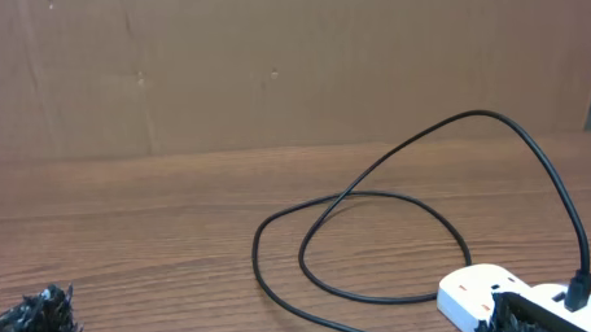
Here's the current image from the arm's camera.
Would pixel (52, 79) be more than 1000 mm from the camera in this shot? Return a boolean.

False

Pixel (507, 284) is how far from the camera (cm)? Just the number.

33.0

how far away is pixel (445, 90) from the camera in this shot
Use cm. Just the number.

63.0

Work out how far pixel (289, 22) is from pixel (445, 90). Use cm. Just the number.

25.3

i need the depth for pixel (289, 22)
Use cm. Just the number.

57.9

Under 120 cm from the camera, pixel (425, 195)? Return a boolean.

True

